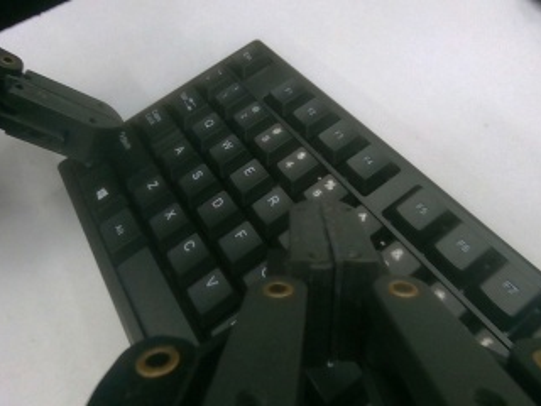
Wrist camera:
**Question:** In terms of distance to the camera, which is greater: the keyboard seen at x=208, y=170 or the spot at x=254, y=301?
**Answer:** the keyboard seen at x=208, y=170

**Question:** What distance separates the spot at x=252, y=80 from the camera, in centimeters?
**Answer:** 19.3 cm

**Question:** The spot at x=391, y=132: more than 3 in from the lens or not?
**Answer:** yes

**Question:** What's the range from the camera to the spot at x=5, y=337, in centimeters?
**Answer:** 16.4 cm

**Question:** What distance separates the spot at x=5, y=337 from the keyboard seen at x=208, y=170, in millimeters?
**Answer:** 115 mm

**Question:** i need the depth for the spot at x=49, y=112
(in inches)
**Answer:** 6.2 in

